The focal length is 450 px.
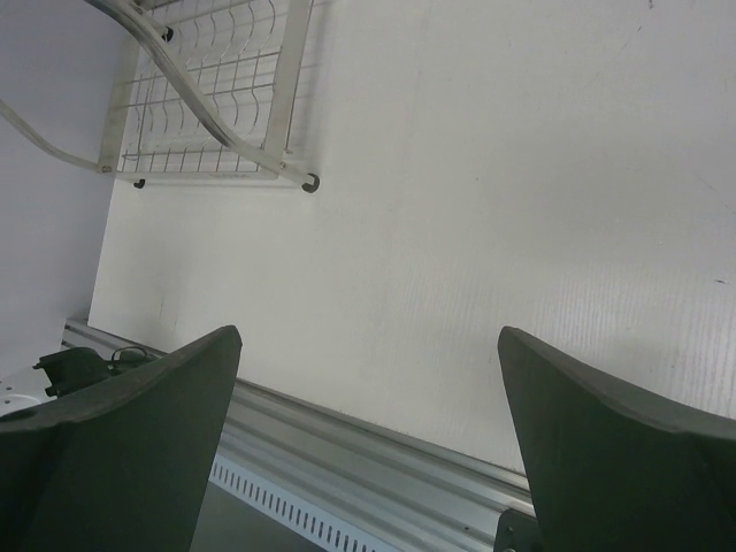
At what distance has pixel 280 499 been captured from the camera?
20.23 inches

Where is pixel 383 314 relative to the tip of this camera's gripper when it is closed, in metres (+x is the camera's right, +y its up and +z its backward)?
(0.016, -0.016, -0.324)

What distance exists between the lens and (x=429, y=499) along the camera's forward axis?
16.58 inches

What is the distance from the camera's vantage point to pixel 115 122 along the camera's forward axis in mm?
696

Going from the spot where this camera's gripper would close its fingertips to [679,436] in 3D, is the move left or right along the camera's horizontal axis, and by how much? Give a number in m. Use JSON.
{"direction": "right", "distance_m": 0.044}

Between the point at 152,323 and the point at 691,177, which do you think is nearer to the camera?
the point at 691,177

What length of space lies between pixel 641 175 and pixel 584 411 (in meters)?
0.342

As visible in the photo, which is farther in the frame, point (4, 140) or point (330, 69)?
point (4, 140)

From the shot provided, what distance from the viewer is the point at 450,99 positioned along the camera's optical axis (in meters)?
0.462

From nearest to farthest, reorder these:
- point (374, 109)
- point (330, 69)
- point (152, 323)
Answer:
1. point (374, 109)
2. point (330, 69)
3. point (152, 323)

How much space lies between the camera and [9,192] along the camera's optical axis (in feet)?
2.379

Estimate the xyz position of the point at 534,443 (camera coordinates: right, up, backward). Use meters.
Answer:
(0.043, -0.042, -0.118)

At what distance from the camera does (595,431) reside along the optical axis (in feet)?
0.281

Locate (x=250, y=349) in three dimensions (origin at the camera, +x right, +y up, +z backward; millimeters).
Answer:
(-152, -85, -571)

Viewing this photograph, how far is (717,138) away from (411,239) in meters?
0.264

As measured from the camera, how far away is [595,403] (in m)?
0.085

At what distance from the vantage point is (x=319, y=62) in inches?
22.32

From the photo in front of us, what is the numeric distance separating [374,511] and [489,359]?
0.196 m

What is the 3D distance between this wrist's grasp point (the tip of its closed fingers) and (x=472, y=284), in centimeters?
29.4

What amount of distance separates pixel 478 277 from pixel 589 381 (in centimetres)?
33.3

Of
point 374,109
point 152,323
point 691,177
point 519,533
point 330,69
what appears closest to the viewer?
point 691,177

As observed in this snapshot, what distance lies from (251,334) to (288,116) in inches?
10.59

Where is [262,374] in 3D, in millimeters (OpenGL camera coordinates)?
(-132, -114, -555)

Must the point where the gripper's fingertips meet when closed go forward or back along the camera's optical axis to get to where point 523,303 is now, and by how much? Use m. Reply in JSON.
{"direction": "forward", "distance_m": 0.248}

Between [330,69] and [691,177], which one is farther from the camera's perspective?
[330,69]

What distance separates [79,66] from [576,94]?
82.0 centimetres

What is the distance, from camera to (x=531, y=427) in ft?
0.391
